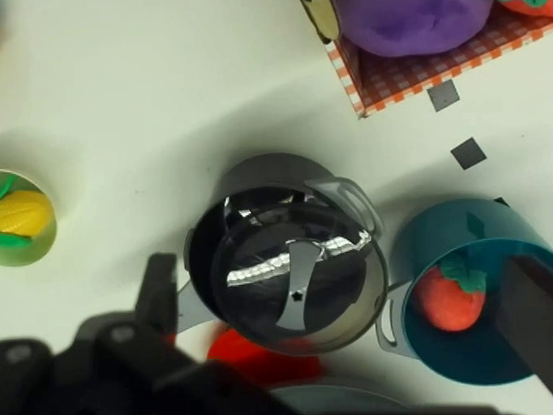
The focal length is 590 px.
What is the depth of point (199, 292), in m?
0.401
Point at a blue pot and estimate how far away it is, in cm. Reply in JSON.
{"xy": [473, 228], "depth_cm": 39.1}
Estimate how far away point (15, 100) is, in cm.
45.6
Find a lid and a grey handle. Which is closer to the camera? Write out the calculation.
Lid: at (297, 275), depth: about 37.2 cm
Grey handle: at (395, 345), depth: about 41.0 cm
Comparison: 37.2 < 41.0
Closer: lid
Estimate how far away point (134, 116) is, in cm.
45.0
